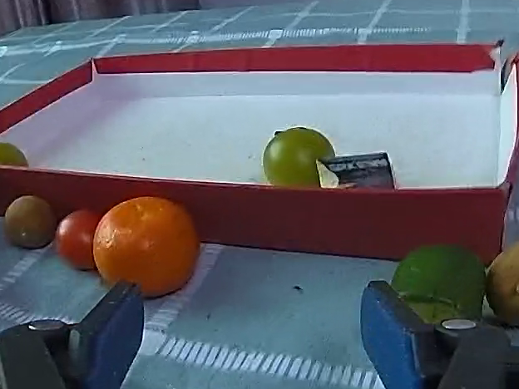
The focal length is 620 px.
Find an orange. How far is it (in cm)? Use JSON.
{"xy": [145, 243], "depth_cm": 23.6}
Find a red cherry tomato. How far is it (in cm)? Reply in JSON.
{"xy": [76, 228], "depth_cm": 26.7}
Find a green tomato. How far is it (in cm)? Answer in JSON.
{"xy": [294, 152], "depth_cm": 29.3}
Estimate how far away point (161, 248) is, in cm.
23.7
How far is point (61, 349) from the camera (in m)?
0.09
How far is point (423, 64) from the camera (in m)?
0.40
